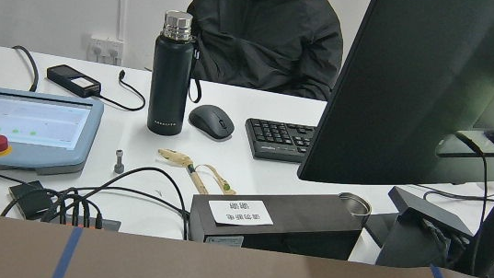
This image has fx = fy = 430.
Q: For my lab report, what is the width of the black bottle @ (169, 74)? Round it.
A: The real-world width of the black bottle @ (169, 74) is close to 7 cm.
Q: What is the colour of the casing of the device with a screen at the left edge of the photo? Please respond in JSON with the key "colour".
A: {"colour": "blue"}
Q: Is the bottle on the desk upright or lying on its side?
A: The bottle is upright.
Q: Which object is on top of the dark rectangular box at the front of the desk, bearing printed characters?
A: A white paper label
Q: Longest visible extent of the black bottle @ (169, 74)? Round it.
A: From one end to the other, the black bottle @ (169, 74) is roughly 23 cm.
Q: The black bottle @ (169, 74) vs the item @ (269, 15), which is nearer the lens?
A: The nearer to the camera, of the black bottle @ (169, 74) and the item @ (269, 15), is the black bottle.
